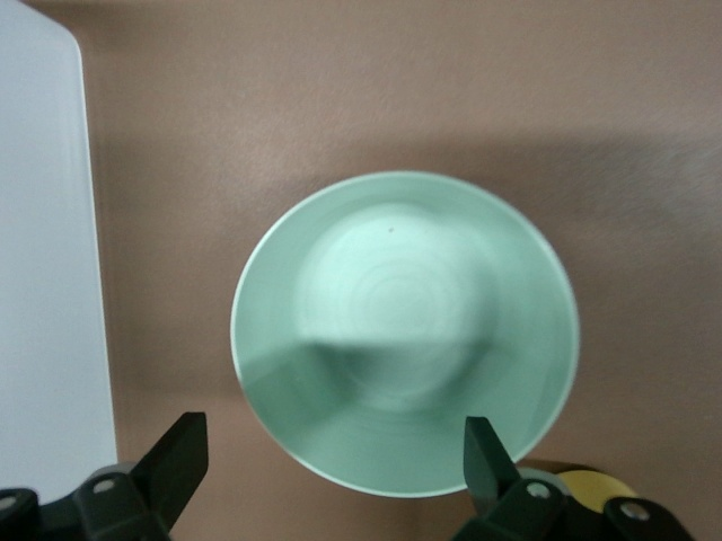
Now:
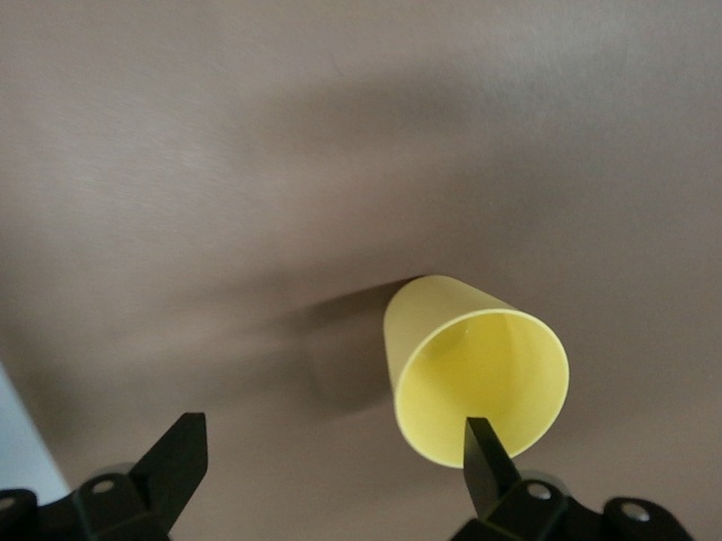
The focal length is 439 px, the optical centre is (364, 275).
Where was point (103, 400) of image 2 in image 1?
hidden
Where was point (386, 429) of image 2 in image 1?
out of view
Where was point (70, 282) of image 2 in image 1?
[208, 343]
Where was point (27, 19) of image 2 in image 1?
[273, 82]
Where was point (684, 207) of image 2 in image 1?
out of view
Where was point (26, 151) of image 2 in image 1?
[218, 205]
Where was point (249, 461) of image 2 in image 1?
out of view
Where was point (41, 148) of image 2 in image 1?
[233, 206]
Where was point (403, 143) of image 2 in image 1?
[626, 317]
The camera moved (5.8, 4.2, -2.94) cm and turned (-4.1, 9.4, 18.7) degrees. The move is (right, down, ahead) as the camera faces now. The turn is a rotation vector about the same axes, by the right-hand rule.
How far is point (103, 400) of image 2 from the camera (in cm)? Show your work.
In image 1: hidden, so can't triangulate
Estimated depth: about 24.5 cm
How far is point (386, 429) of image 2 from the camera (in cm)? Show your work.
In image 1: out of view, so can't triangulate
Estimated depth: about 27.9 cm
